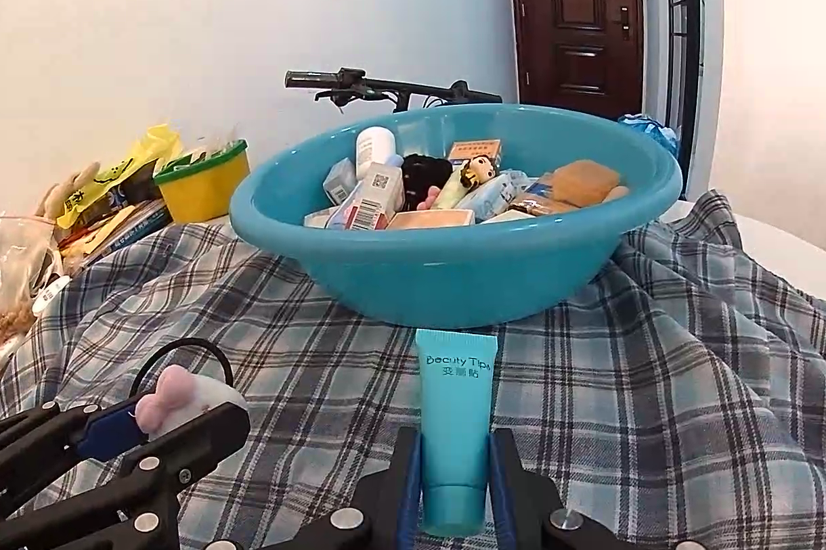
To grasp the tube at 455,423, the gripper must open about two centimetres.
